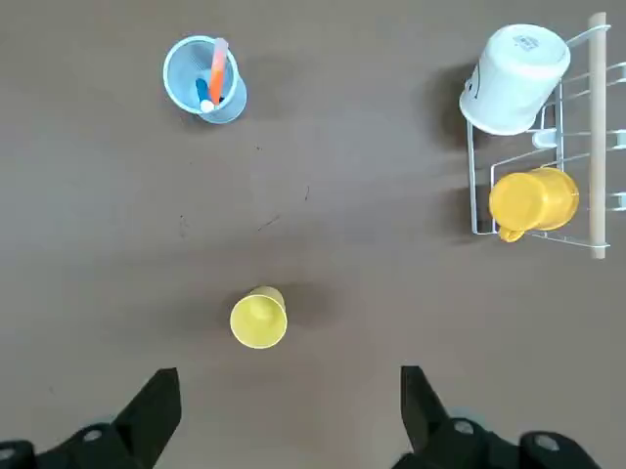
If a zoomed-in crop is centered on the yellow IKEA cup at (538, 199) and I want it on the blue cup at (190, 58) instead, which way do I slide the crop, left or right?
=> left
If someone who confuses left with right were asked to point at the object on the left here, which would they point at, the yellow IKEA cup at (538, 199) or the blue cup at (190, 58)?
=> the yellow IKEA cup
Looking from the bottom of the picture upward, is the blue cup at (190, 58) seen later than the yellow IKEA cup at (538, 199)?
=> yes
